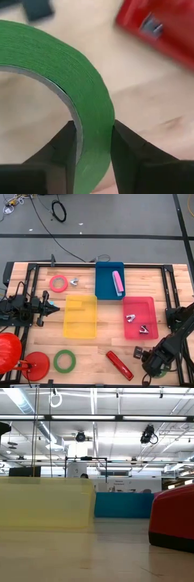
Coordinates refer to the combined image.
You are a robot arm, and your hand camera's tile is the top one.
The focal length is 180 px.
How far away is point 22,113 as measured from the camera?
6.21 inches

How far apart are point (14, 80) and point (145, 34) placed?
0.410ft

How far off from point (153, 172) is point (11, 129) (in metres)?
0.141

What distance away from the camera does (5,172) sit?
32mm

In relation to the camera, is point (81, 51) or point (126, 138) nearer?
point (126, 138)

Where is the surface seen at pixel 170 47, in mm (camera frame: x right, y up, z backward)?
(65, 44, -165)

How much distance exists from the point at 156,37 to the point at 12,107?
0.476ft

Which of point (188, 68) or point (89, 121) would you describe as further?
point (188, 68)

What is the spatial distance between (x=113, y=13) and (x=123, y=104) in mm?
86

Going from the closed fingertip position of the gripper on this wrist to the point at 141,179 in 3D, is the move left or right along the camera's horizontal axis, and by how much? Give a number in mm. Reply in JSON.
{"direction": "right", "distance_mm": 19}

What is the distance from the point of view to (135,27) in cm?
15.9

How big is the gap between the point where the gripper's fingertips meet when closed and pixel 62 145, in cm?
4.2

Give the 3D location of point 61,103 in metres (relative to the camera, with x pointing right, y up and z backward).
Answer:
(-0.034, -0.006, -0.164)

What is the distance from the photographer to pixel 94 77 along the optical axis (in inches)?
3.53

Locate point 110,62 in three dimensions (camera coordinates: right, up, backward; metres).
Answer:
(0.012, 0.033, -0.169)

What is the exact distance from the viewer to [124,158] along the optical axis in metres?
0.078

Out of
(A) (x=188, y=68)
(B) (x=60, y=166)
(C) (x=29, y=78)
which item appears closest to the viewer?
(B) (x=60, y=166)

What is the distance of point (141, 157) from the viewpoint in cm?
6.6

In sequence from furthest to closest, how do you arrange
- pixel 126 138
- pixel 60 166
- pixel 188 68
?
pixel 188 68 → pixel 126 138 → pixel 60 166

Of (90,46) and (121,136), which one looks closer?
(121,136)

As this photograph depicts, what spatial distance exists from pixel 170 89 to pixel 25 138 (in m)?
0.151

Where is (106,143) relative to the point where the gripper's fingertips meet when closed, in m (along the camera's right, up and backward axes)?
(0.008, -0.007, 0.009)

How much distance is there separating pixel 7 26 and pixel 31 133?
0.364ft

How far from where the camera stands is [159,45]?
0.540 ft

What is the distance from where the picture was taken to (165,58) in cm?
17.9

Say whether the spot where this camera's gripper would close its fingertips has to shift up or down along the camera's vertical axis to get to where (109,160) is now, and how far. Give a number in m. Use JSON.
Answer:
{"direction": "down", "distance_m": 0.018}

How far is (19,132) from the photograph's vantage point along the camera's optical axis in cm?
15.9
